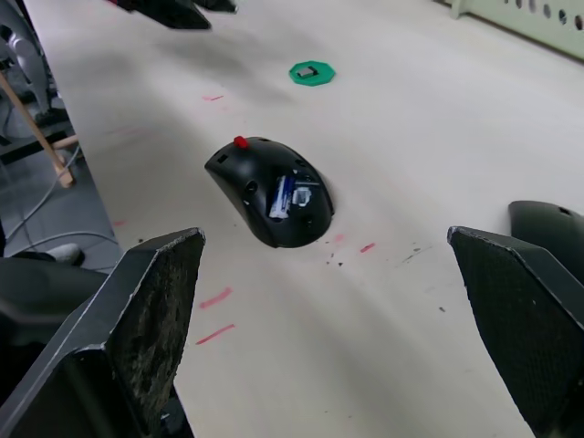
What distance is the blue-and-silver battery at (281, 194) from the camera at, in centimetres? 23.4 centimetres
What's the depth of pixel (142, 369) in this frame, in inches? 2.5 inches
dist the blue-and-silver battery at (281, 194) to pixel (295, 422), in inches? 5.2 inches
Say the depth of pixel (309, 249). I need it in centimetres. 23.1 centimetres
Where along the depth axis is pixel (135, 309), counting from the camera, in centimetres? 6.1 centimetres
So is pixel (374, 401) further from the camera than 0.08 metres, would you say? yes
